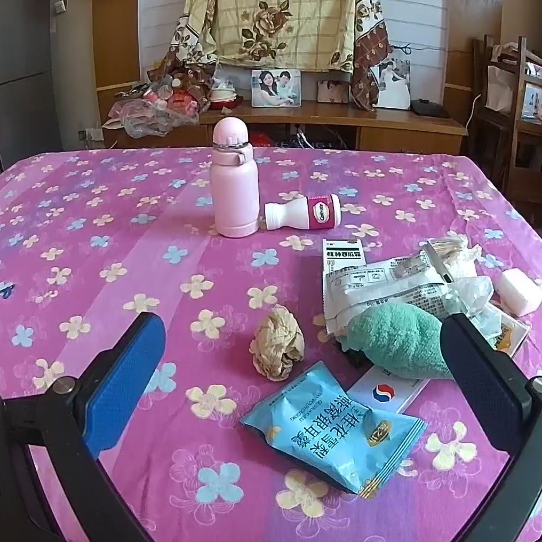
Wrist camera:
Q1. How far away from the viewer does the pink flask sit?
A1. approx. 426 millimetres

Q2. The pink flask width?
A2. approx. 65 millimetres

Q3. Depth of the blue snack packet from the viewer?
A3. approx. 198 millimetres

